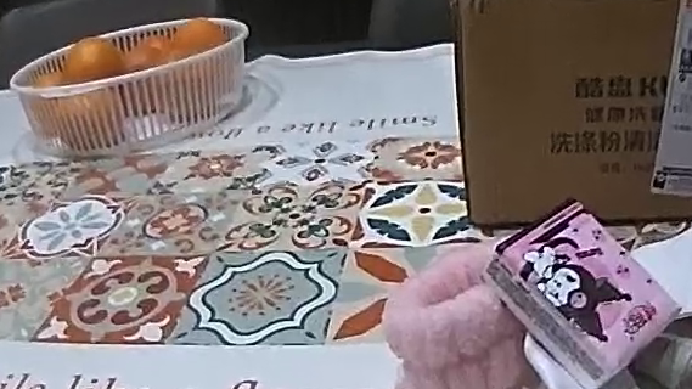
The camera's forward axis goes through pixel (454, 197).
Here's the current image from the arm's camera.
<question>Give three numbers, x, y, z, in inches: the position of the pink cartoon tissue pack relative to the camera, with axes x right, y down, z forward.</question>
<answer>(1.8, 1.0, 11.7)</answer>
